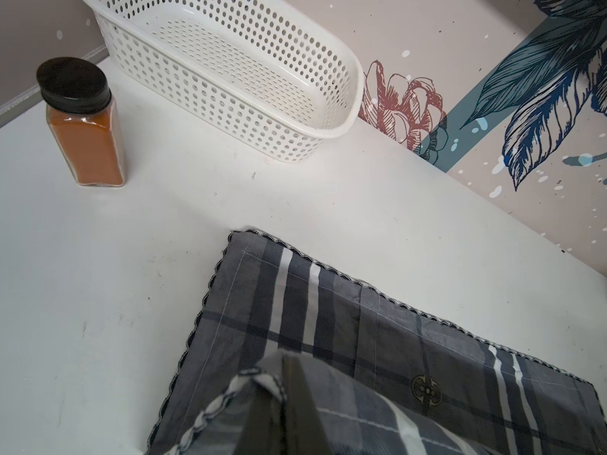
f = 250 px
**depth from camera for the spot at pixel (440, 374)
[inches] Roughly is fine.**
That's 13 inches.

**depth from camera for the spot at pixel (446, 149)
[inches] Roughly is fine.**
That's 21 inches.

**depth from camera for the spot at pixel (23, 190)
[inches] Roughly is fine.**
That's 8 inches.

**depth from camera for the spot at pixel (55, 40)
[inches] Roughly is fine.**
That's 12 inches.

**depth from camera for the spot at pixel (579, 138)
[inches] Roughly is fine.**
That's 19 inches.

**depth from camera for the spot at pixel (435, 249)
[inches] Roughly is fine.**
That's 17 inches.

